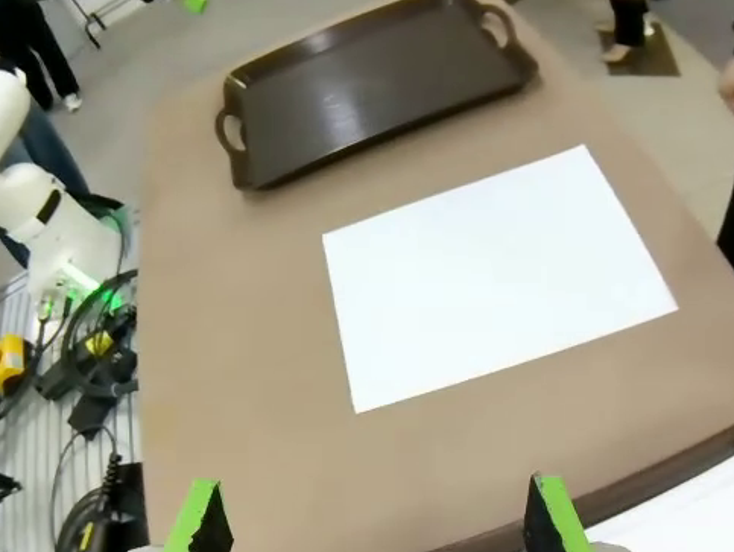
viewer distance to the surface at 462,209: 55.1 centimeters
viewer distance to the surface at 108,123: 298.1 centimeters
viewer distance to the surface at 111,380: 73.0 centimeters
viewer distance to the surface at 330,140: 66.6 centimeters
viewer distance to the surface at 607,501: 34.7 centimeters
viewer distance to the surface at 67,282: 82.4 centimeters
